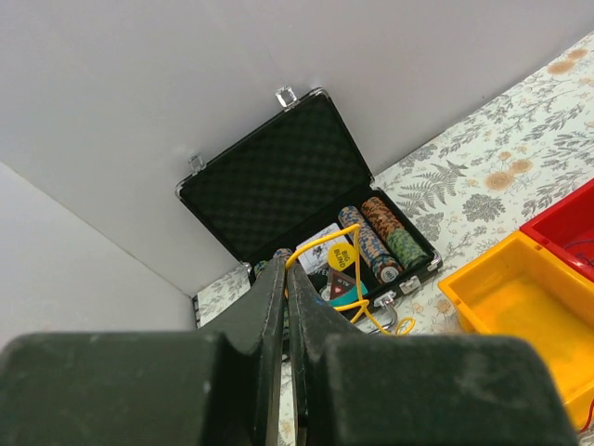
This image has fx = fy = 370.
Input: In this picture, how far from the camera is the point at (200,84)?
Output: ~54.8 centimeters
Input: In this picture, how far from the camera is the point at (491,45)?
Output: ~64.6 centimeters
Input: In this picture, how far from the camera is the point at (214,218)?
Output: ~65.5 centimeters
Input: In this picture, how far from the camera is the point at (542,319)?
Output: ~43.4 centimeters
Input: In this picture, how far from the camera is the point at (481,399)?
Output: ~3.0 centimeters
